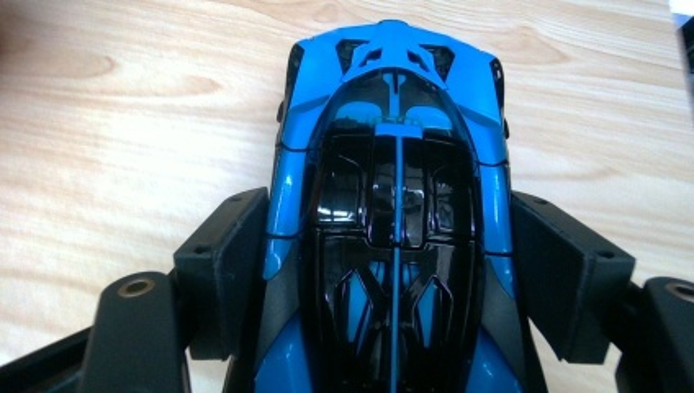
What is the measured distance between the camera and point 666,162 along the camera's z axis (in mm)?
160

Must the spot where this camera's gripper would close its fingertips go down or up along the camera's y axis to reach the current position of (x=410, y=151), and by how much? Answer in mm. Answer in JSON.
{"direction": "up", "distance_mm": 17}

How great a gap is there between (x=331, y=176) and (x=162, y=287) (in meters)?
0.041

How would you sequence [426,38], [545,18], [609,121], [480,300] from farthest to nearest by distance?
[545,18]
[609,121]
[426,38]
[480,300]

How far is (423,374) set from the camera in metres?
0.071

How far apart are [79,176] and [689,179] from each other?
0.262 meters

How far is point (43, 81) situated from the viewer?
6.28 inches

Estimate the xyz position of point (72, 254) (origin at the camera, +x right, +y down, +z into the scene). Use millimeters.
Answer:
(-102, 22, 131)

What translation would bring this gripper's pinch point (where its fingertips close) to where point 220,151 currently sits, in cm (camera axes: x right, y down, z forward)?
(-6.2, -2.5, 3.8)

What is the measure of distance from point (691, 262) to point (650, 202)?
0.027 m

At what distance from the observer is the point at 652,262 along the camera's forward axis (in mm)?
142

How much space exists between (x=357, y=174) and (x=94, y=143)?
129 mm

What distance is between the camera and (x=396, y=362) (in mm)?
71

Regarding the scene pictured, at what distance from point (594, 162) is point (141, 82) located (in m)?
0.209

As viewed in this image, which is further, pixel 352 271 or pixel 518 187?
pixel 518 187

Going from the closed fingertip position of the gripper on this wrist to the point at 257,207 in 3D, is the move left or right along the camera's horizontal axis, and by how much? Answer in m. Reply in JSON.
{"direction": "left", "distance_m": 0.029}

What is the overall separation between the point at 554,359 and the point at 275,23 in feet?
0.613

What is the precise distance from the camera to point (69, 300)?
125 millimetres

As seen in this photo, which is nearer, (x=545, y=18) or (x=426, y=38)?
(x=426, y=38)

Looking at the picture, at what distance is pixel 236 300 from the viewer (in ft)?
0.231

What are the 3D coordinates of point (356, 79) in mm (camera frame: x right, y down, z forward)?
(3, -31, 94)

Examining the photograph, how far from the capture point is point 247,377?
70 millimetres

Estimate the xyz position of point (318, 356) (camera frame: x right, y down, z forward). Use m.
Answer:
(-0.006, 0.033, 0.073)

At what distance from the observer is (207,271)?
0.206 ft

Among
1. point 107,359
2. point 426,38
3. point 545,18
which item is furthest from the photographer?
point 545,18

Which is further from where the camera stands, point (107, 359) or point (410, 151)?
point (410, 151)

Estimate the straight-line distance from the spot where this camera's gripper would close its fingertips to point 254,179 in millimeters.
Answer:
59
